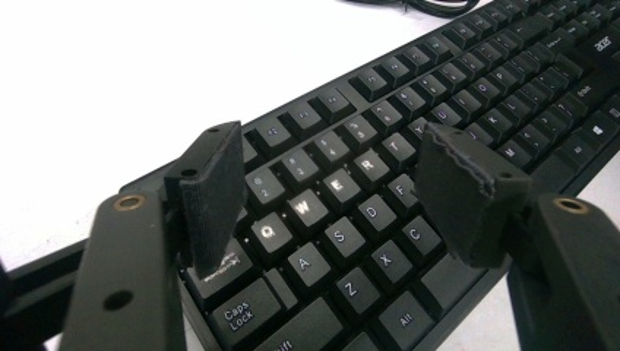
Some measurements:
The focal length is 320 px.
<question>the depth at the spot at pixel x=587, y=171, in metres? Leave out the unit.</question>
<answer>0.171</answer>
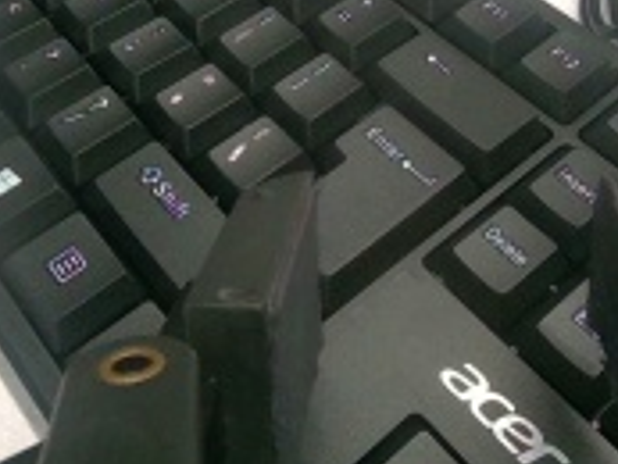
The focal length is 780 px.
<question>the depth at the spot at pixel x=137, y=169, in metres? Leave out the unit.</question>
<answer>0.148</answer>
